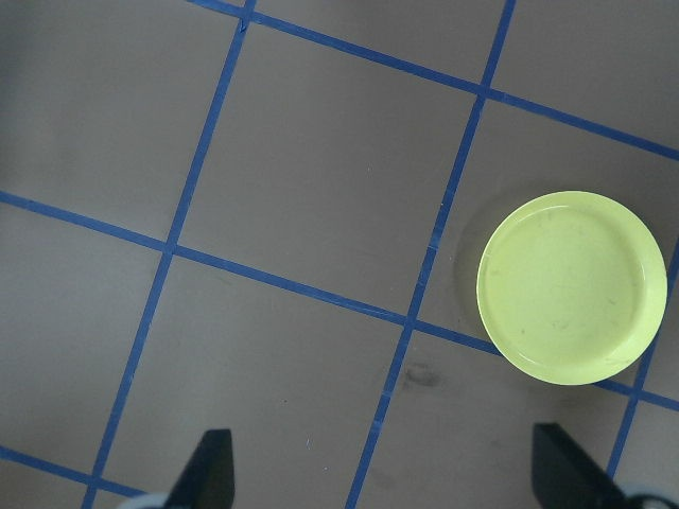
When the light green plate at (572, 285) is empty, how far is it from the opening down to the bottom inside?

1.1 cm

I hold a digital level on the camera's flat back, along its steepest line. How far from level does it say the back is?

1°

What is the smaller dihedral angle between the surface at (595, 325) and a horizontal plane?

1°

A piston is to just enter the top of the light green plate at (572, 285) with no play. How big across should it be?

17.1 cm

